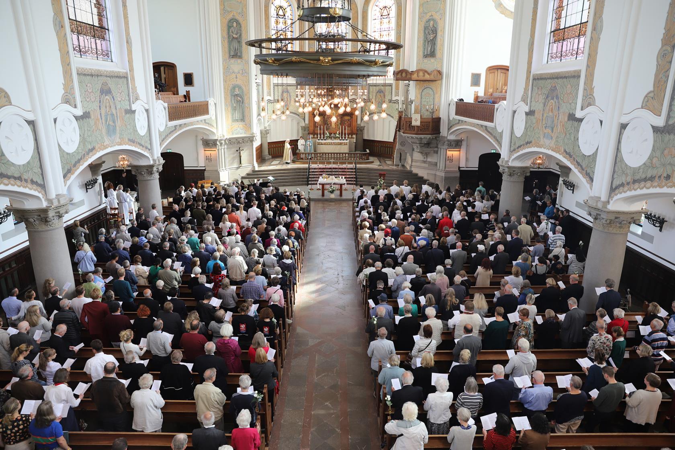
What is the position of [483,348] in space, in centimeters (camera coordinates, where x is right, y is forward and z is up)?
(254, 805, -215)

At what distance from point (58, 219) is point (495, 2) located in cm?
2079

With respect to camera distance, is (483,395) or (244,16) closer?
(483,395)

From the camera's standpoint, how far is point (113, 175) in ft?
67.7

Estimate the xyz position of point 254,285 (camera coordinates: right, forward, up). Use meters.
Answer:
(-1.63, 9.12, -1.20)

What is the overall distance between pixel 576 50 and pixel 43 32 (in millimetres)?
12595

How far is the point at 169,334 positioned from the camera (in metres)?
7.09

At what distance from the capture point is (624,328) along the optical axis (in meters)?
7.87

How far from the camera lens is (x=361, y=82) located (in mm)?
13117

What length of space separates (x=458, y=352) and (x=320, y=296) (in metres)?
5.82

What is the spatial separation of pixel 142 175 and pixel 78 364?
9.00 m

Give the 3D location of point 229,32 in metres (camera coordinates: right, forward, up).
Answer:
(-5.47, 23.33, 9.72)

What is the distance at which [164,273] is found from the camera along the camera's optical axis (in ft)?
30.6

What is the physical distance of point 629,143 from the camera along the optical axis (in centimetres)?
929

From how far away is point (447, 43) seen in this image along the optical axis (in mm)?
22453

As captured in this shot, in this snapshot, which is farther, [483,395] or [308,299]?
[308,299]

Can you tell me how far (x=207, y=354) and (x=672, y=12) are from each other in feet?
31.9

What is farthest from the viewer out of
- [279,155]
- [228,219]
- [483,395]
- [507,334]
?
[279,155]

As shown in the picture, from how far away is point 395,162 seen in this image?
28.0 meters

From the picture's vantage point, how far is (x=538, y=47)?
13445mm

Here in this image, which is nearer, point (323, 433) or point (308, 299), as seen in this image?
point (323, 433)

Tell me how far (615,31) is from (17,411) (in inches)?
481

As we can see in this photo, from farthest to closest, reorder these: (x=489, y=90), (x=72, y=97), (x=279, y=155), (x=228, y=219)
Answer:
(x=279, y=155), (x=489, y=90), (x=228, y=219), (x=72, y=97)
